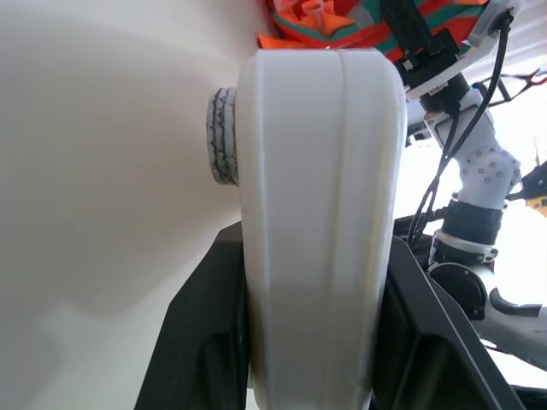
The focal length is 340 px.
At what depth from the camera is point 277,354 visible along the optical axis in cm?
6.4

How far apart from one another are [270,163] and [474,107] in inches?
12.93

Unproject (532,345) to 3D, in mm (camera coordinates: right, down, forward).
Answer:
(240, 130, 308)

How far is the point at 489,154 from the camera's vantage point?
0.319 meters

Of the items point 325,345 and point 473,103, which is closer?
point 325,345

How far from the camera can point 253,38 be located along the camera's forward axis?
328 mm

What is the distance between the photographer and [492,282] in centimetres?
33.4

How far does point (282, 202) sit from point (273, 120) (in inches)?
0.55

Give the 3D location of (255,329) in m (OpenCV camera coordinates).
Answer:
(-0.003, 0.023, 0.064)

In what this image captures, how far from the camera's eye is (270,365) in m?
0.066

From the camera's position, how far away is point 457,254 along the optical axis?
34.2 centimetres

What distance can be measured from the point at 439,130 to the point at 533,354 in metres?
0.228

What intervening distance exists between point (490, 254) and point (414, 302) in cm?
33.9

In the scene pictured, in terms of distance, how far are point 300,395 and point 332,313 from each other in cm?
2.1

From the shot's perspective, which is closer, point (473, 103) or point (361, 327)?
point (361, 327)

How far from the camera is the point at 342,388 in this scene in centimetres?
6.7

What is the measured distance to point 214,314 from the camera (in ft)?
0.182

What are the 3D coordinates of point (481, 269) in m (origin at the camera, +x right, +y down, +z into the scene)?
(0.210, 0.064, 0.336)

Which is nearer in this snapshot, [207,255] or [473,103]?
[207,255]

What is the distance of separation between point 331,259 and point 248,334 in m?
0.022

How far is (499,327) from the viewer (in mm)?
323
